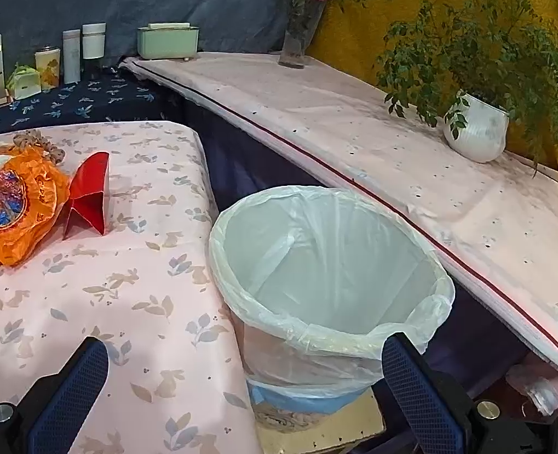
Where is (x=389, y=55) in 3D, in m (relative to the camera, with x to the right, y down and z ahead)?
(0.245, -0.370, 0.641)

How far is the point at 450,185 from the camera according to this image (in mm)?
516

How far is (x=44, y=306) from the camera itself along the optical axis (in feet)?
0.77

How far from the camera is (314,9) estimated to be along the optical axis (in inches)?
42.42

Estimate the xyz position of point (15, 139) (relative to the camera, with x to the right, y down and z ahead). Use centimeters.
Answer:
(-31.2, -11.2, 30.7)

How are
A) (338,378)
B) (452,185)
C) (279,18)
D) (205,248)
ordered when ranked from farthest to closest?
(279,18) > (452,185) > (205,248) > (338,378)

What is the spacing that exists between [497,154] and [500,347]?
1.435 ft

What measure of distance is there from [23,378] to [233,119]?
1.788 feet

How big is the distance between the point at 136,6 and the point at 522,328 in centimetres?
130.7

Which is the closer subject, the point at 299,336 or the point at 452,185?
the point at 299,336

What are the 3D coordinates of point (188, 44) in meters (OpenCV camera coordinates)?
(-0.280, -0.598, 0.962)

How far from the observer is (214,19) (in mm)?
1107

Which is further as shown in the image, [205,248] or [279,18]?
[279,18]

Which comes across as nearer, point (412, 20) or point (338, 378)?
point (338, 378)

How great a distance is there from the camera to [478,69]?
2.187ft

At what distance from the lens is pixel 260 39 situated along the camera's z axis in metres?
1.26

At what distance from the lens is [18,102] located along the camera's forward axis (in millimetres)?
708

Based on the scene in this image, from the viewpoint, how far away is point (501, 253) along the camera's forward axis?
370mm

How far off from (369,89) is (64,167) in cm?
99.2

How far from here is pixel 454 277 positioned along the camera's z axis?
0.36 metres

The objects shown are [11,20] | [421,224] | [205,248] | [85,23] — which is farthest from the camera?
[85,23]

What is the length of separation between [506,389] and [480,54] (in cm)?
69.4

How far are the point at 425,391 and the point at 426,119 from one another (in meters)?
0.74
